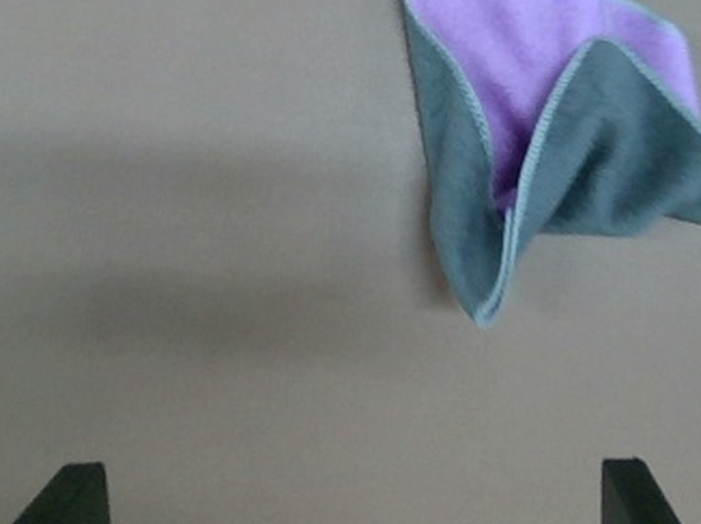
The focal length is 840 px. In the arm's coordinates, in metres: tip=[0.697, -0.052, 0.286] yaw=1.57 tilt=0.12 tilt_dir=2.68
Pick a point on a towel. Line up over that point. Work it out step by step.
Towel: at (558, 91)
Where the gripper would land: (359, 268)
Offset right in the picture ≈ 0.108 m
Offset up in the picture ≈ 0.094 m
Picture right, in the arm's axes = (cos(yaw), sin(yaw)) = (cos(1.57), sin(1.57)) = (0.001, 1.000)
Picture up, in the arm's axes = (-sin(yaw), cos(yaw)) = (-1.000, 0.001)
Move = offset right * picture right + offset up * picture up = 0.108 * (0.001, 1.000) + 0.094 * (-1.000, 0.001) = (-0.094, 0.108) m
New position = tip + move = (0.697, -0.052) + (-0.094, 0.108) = (0.603, 0.056) m
Distance to move = sqrt((-0.094)^2 + 0.108^2) = 0.143 m
Already lined up (within 0.02 m)? 0.143 >= 0.02, so no
